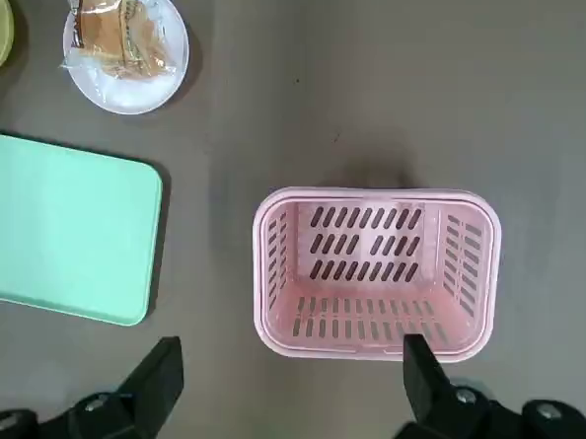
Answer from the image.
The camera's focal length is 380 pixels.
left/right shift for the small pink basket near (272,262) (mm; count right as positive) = -48
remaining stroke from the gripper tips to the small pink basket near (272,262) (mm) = 321
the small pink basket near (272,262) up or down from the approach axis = down
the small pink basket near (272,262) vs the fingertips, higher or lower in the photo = higher
